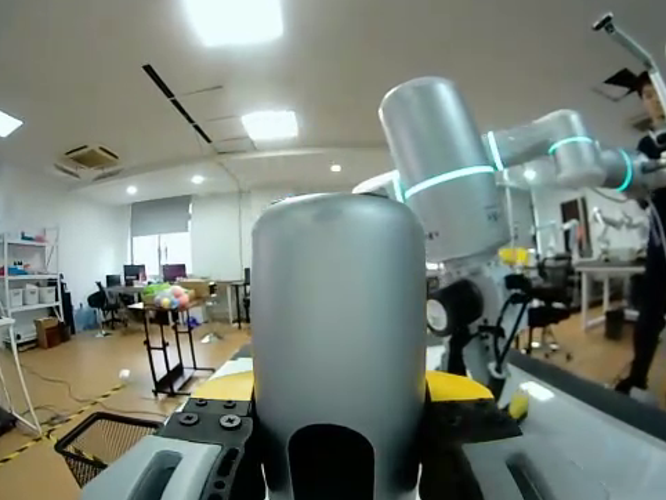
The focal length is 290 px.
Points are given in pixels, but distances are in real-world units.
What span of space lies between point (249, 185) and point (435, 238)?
5.20m

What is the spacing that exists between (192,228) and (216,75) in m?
3.40

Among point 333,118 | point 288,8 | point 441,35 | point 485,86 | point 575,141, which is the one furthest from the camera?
point 333,118

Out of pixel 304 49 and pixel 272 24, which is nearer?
pixel 272 24

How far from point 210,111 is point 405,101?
3064 mm

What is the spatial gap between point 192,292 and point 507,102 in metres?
3.79

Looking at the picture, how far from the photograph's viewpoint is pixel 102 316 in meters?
3.94

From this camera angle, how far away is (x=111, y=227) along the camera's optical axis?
14.510 ft

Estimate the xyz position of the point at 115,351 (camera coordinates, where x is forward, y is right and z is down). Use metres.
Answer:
(2.794, -2.777, 1.284)

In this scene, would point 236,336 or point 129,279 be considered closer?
point 236,336

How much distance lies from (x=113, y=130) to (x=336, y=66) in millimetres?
2571

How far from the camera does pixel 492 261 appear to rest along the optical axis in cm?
25.5

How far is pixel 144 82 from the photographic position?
1850mm

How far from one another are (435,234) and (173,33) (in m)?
2.27

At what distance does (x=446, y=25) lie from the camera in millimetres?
1574

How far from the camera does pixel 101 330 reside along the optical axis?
11.864 feet

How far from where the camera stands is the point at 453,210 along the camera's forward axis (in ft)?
0.80

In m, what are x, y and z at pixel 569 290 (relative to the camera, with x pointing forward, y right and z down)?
(1.925, 2.062, 0.365)

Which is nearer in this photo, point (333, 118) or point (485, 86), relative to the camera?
point (485, 86)

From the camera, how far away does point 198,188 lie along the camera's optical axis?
4.81 meters

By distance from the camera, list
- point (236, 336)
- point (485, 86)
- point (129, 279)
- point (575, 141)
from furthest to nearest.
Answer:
point (129, 279), point (236, 336), point (485, 86), point (575, 141)

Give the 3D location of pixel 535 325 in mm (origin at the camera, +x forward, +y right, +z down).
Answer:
(1891, 1619, 614)

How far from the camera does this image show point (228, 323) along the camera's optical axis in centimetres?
473.5
